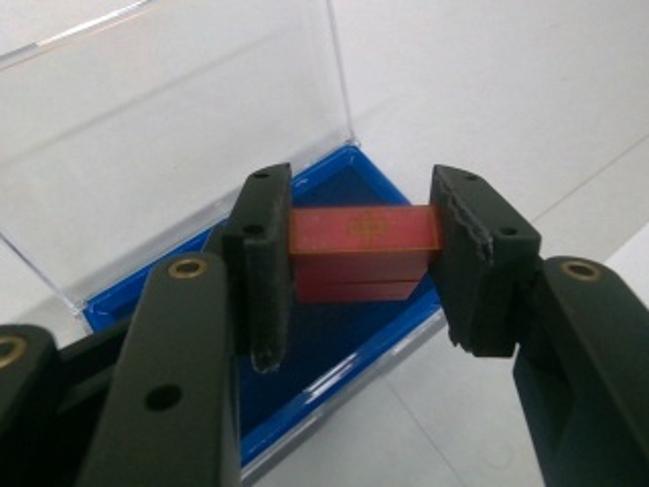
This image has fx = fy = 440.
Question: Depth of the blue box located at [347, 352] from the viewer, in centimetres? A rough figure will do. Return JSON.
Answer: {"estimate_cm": 16}

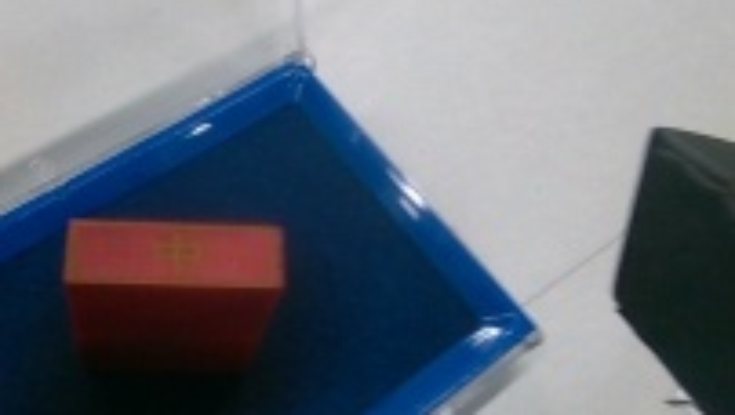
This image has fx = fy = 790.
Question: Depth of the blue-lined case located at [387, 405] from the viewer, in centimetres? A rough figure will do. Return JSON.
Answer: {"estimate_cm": 16}

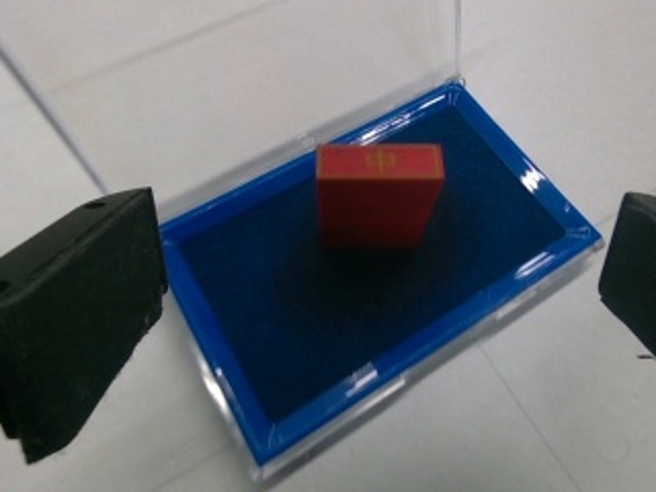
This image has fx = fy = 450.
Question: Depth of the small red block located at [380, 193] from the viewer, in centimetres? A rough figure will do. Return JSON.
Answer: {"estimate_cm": 12}

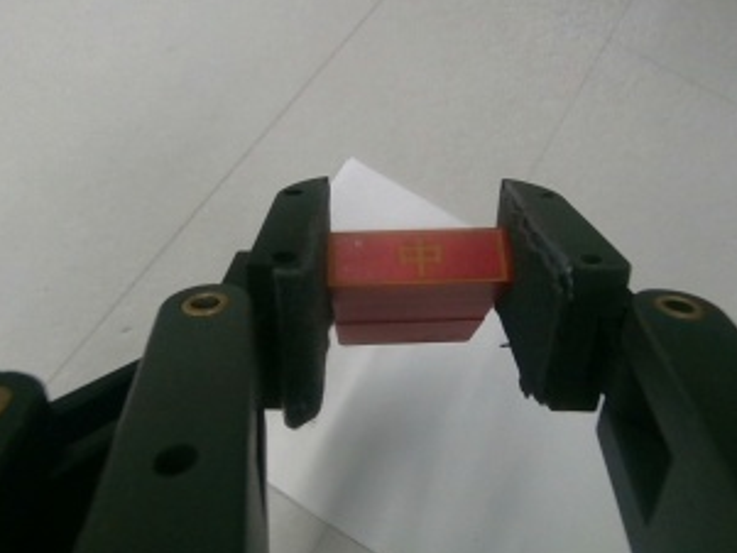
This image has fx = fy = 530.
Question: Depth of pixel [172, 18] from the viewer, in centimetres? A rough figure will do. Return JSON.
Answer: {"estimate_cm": 22}

